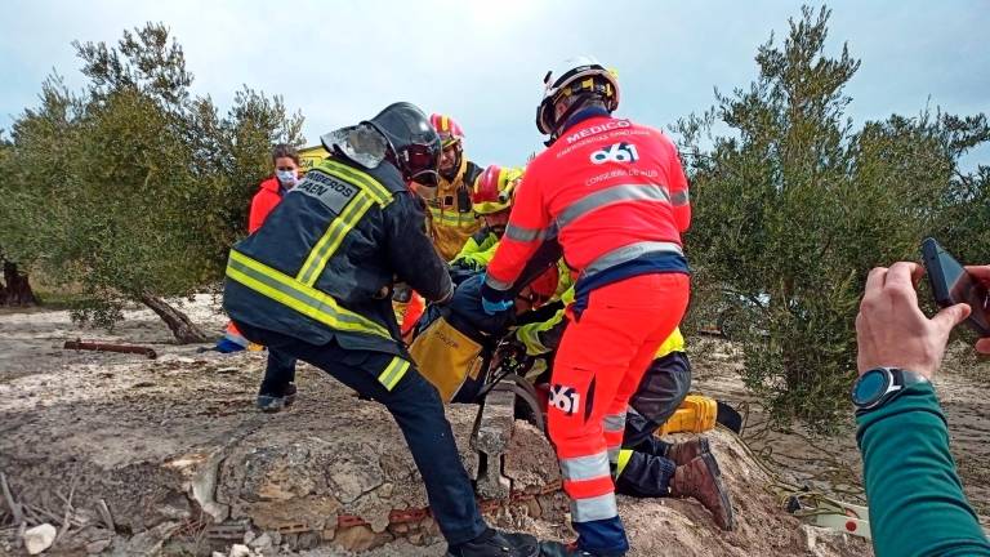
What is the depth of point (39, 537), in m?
2.86
